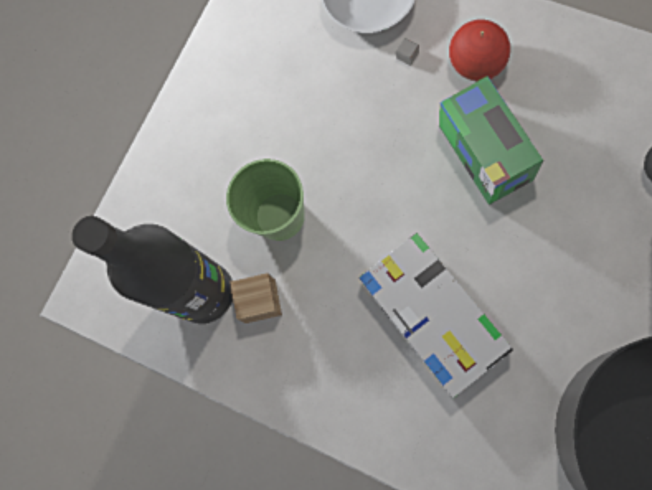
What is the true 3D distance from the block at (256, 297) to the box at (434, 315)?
200 millimeters
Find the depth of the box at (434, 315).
772 millimeters
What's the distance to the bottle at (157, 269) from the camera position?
645 millimeters
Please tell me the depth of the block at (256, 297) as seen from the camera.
800 millimeters
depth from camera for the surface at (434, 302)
775 millimeters
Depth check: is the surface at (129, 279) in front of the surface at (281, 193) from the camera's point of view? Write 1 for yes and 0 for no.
1
